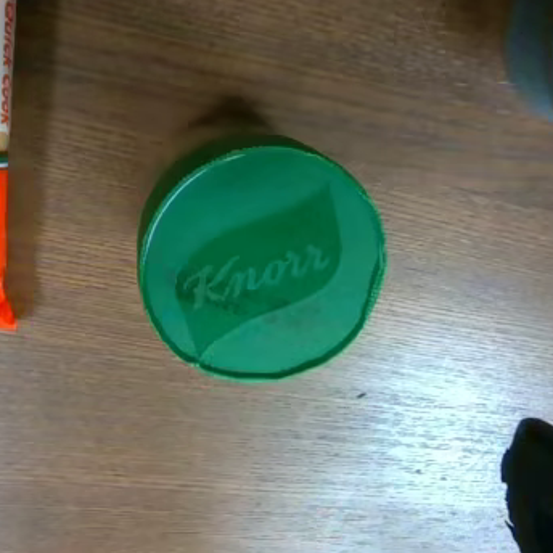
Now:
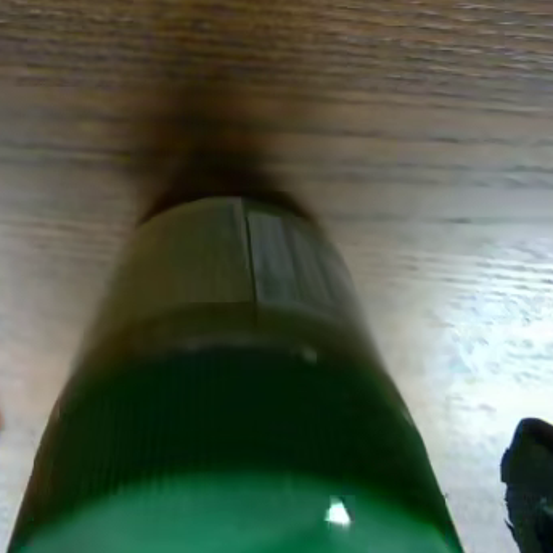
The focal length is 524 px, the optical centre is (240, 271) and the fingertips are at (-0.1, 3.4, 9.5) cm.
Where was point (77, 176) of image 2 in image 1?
[142, 100]
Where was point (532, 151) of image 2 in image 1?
[418, 122]
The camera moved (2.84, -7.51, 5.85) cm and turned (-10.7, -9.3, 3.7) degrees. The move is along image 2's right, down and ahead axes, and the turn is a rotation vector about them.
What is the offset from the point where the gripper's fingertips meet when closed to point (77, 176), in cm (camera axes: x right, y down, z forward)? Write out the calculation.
In image 1: (142, 100)
Lens distortion: small
With the camera's turn undone = (142, 100) rotated by (10.7, 9.3, -3.7) degrees = (209, -8)
Shift in y = -8 − 176 = -184 px
Pixels from centre = -8 − 271 = -279 px
Depth = (focal length × move down − pixels from centre × move ahead) / shift = (524 × (-7.51) − (-279) × 5.85) / (-184) = (-3935.24 − (-1632.15)) / (-184) = -2303.09 / (-184) = 12.5 cm
Right of the camera = (x − centre x) × depth / focal length = (77 − 240) × 12.5 / 524 = -3.9 cm
Down from the camera = (y − centre y) × depth / focal length = (176 − 271) × 12.5 / 524 = -2.3 cm
Offset = (right, down, depth) − fingertips = (-3.9, -2.3, 12.5) − (-0.1, 3.4, 9.5) = (-3.8, -5.7, 3.0) cm
Between the fingers? no
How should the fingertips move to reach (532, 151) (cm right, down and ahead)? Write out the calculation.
In image 1: (418, 122)
Lens distortion: small
With the camera's turn undone = (418, 122) rotated by (10.7, 9.3, -3.7) degrees = (524, -24)
Shift in y = -24 − 151 = -175 px
Pixels from centre = -24 − 271 = -295 px
Depth = (focal length × move down − pixels from centre × move ahead) / shift = (524 × (-7.51) − (-295) × 5.85) / (-175) = (-3935.24 − (-1725.75)) / (-175) = -2209.49 / (-175) = 12.6 cm
Right of the camera = (x − centre x) × depth / focal length = (532 − 240) × 12.6 / 524 = 7.0 cm
Down from the camera = (y − centre y) × depth / focal length = (151 − 271) × 12.6 / 524 = -2.9 cm
Offset = (right, down, depth) − fingertips = (7.0, -2.9, 12.6) − (-0.1, 3.4, 9.5) = (7.1, -6.3, 3.1) cm
Between the fingers? no
